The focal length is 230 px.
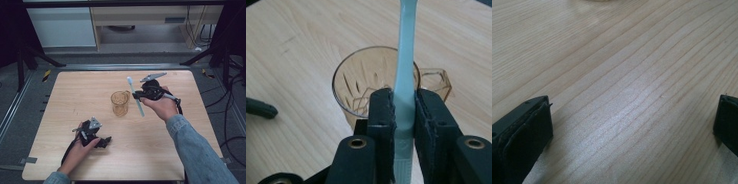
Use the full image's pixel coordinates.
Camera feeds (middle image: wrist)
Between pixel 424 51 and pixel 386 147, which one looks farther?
pixel 424 51

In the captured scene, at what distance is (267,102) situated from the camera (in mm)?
325

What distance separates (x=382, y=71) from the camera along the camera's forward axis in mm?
242

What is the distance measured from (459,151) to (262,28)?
17.08 inches

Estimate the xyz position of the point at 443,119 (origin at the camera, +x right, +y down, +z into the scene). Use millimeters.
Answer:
(26, 10, 77)

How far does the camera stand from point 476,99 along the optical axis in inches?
11.12

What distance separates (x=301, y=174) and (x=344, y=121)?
0.255 feet

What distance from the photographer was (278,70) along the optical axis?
35.7cm

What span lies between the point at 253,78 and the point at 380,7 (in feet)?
0.79

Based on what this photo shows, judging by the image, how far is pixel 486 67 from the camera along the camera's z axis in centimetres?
30.8

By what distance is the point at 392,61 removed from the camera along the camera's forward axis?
0.23 metres

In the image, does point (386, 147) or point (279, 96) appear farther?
point (279, 96)

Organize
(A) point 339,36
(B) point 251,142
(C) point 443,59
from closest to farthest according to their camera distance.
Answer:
(B) point 251,142, (C) point 443,59, (A) point 339,36

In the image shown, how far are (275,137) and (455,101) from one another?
0.23 meters

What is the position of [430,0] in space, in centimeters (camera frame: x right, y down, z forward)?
(11.2, -16.5, 40.3)

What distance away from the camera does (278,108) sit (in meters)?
0.32

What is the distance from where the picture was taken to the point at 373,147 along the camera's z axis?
69 millimetres
